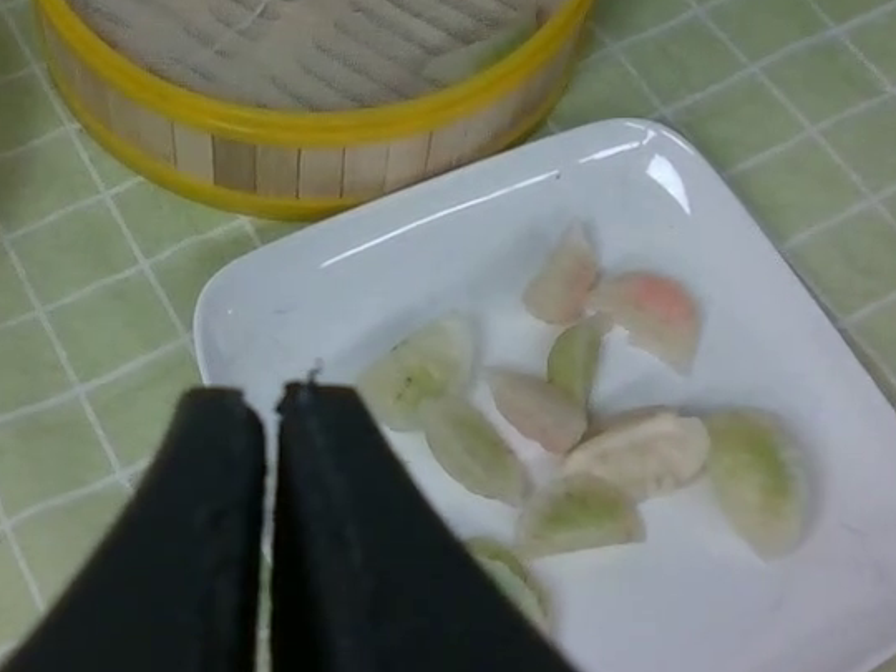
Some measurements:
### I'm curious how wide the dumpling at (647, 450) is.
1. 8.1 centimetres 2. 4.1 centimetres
2

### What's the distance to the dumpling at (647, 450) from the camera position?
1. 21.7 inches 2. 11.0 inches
1

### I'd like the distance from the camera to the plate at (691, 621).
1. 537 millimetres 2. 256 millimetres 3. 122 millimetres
1

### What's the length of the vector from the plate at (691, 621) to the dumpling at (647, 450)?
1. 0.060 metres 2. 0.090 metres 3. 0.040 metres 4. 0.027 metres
1

